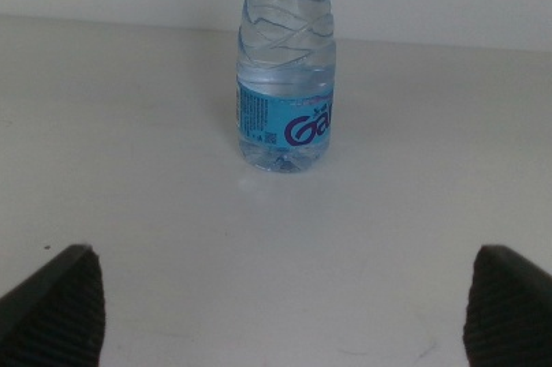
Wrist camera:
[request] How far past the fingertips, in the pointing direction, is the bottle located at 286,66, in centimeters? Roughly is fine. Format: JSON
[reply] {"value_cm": 27}
